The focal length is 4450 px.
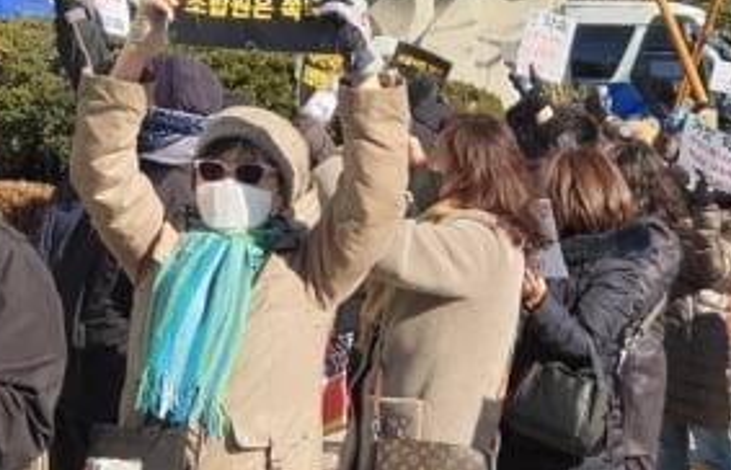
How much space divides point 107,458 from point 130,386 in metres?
0.38

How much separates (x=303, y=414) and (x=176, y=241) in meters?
0.51

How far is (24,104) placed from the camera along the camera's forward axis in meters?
32.0

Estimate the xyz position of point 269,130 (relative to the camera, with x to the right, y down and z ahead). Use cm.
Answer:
(-19, -21, 896)

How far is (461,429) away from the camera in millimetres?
10677

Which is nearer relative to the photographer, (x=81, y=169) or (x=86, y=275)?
(x=81, y=169)

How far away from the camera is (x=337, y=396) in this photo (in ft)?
55.4

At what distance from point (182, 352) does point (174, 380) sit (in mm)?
63

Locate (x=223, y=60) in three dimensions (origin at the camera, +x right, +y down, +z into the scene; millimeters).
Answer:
(-1012, -1242, 31744)

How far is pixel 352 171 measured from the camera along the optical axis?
858cm

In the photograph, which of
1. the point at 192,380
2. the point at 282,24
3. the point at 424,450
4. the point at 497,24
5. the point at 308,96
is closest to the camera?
the point at 192,380

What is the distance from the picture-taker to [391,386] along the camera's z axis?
10.7m

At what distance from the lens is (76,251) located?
39.3 feet

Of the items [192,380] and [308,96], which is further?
[308,96]

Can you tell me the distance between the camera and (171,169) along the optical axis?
38.6 ft

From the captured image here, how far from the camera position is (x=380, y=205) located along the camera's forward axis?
8.63m

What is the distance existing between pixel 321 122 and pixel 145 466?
789 centimetres

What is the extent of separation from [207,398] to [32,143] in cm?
2379

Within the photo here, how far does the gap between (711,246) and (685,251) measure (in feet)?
0.39

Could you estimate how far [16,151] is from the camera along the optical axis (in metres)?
32.1

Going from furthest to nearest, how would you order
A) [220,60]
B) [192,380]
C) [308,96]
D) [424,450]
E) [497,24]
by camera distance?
1. [497,24]
2. [220,60]
3. [308,96]
4. [424,450]
5. [192,380]

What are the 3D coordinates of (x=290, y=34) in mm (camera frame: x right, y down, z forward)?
(-274, -732, 16301)
